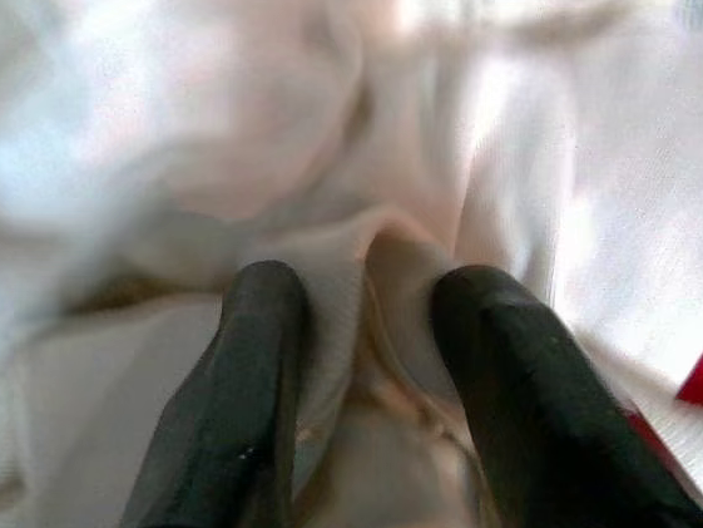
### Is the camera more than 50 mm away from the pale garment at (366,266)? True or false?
True

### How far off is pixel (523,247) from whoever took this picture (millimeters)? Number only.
111

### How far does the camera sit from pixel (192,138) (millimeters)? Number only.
117

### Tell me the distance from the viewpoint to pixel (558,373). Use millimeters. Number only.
65

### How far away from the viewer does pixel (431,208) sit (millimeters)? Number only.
112

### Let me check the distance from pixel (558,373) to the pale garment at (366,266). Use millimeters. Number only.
46

